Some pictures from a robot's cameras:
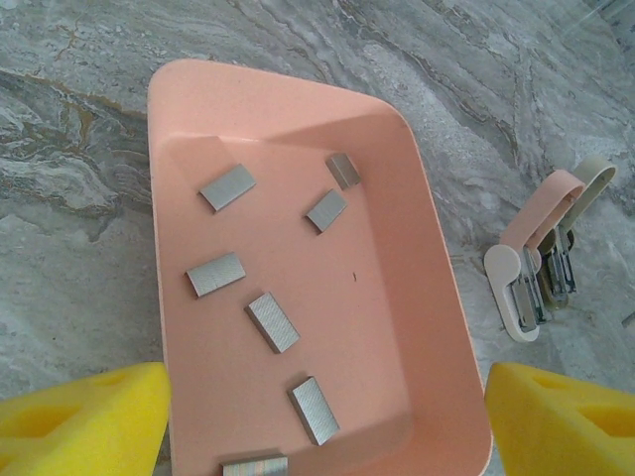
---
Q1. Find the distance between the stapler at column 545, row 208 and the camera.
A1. The stapler at column 545, row 208 has a depth from the camera of 232 millimetres.

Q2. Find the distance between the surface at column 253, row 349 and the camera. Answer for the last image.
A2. From the lens, the surface at column 253, row 349 is about 169 millimetres away.

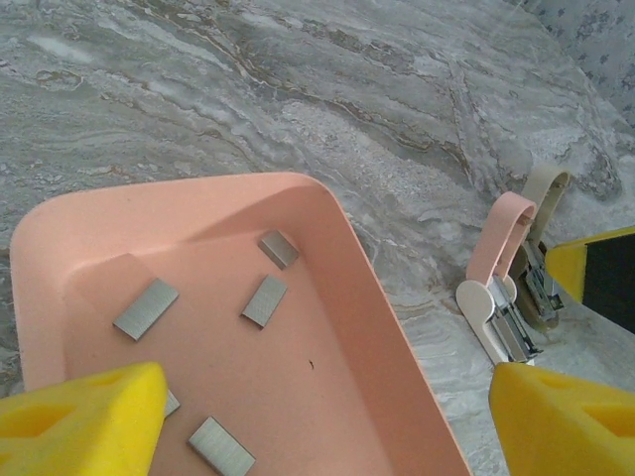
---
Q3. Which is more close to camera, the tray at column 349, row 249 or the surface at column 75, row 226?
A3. Between the tray at column 349, row 249 and the surface at column 75, row 226, the one closer to the camera is the surface at column 75, row 226.

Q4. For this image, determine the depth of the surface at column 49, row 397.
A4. Looking through the camera, the surface at column 49, row 397 is about 72 millimetres away.

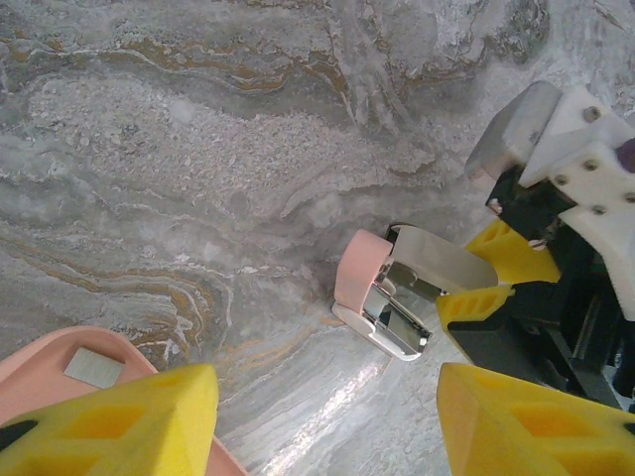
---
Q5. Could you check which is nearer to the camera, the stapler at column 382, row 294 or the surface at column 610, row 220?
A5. When the stapler at column 382, row 294 and the surface at column 610, row 220 are compared by distance to the camera, the closer is the surface at column 610, row 220.

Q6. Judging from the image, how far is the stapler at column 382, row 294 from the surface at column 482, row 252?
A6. The stapler at column 382, row 294 and the surface at column 482, row 252 are 65 millimetres apart.

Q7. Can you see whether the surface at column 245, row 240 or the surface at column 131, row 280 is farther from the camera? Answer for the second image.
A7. Between the surface at column 245, row 240 and the surface at column 131, row 280, the one lying at greater depth is the surface at column 245, row 240.

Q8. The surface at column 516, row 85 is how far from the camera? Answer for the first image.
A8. The surface at column 516, row 85 sits 386 millimetres from the camera.

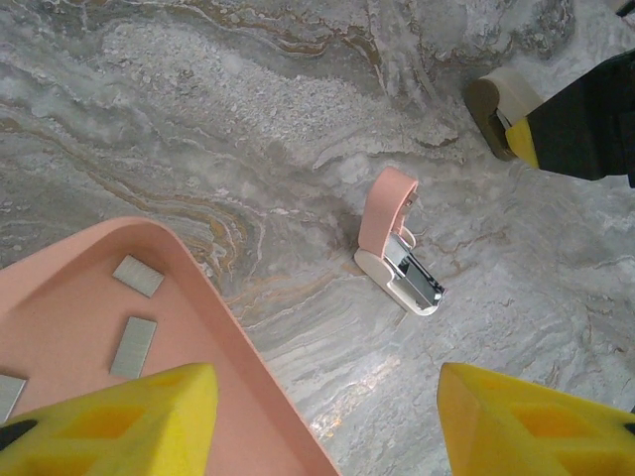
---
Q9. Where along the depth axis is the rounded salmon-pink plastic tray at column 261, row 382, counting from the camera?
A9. The camera sees the rounded salmon-pink plastic tray at column 261, row 382 at a depth of 175 millimetres.

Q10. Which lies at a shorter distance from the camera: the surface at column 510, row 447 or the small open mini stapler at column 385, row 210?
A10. Between the surface at column 510, row 447 and the small open mini stapler at column 385, row 210, the one more in the foreground is the surface at column 510, row 447.

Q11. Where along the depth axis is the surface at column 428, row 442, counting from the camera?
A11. In this image, the depth of the surface at column 428, row 442 is roughly 237 millimetres.

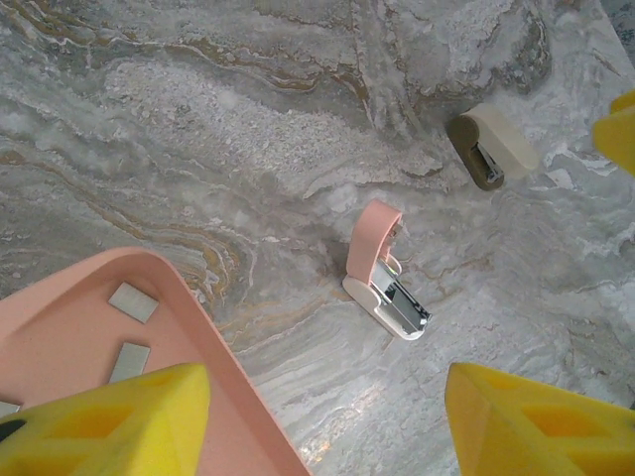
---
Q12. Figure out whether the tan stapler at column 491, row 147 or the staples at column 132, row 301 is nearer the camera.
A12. Of the two, the staples at column 132, row 301 and the tan stapler at column 491, row 147, the one nearest the camera is the staples.

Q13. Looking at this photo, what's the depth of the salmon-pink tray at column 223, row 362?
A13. From the viewpoint of this photo, the salmon-pink tray at column 223, row 362 is 175 millimetres away.

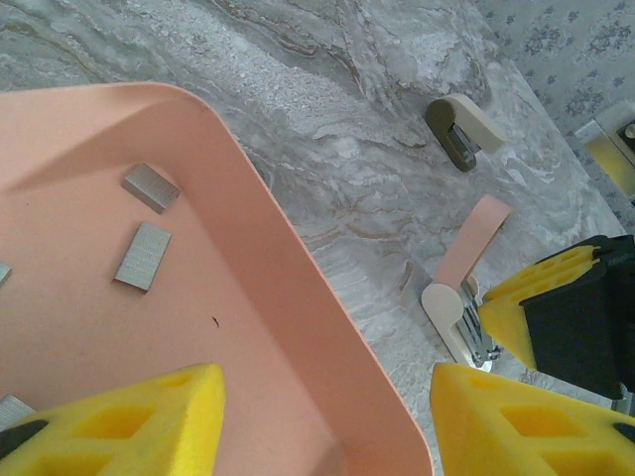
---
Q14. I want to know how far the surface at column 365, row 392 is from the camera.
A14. The range from the camera to the surface at column 365, row 392 is 151 millimetres.

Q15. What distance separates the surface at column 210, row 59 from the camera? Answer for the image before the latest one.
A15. The distance from the camera to the surface at column 210, row 59 comes out to 233 millimetres.

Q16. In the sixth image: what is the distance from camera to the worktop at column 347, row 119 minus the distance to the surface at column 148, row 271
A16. The camera's distance to the worktop at column 347, row 119 is greater than its distance to the surface at column 148, row 271 by 125 millimetres.

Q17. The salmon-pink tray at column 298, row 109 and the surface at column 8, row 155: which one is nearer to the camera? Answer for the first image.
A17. For the salmon-pink tray at column 298, row 109 versus the surface at column 8, row 155, closer to the camera is the surface at column 8, row 155.

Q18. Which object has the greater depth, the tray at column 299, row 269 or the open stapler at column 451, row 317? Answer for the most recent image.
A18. Ranking the tray at column 299, row 269 and the open stapler at column 451, row 317 by depth, the farther comes out as the open stapler.

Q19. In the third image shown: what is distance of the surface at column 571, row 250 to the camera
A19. The surface at column 571, row 250 is at a depth of 158 millimetres.

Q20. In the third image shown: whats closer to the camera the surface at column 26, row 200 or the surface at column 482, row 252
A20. Looking at the surface at column 26, row 200 and the surface at column 482, row 252, the camera sits closer to the surface at column 26, row 200.

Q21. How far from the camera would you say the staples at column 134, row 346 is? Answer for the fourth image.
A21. Measured from the camera, the staples at column 134, row 346 are 174 millimetres away.

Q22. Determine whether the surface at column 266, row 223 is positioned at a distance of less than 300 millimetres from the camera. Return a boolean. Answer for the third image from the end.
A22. True

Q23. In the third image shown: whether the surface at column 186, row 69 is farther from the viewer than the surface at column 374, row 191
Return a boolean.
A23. False

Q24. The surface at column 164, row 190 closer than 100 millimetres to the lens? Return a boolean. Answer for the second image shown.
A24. False

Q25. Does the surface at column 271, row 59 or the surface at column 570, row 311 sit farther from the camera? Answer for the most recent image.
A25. Of the pair the surface at column 271, row 59 and the surface at column 570, row 311, the one farther out is the surface at column 271, row 59.

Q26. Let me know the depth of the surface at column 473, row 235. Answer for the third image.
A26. The distance from the camera to the surface at column 473, row 235 comes out to 273 millimetres.

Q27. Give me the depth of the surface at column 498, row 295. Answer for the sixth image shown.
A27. The range from the camera to the surface at column 498, row 295 is 216 millimetres.

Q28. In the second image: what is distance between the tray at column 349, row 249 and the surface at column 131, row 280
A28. From the tray at column 349, row 249 to the surface at column 131, row 280 it is 101 millimetres.

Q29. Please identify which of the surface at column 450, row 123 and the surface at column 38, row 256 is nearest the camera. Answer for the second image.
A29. Of the surface at column 450, row 123 and the surface at column 38, row 256, the lower depth value goes to the surface at column 38, row 256.

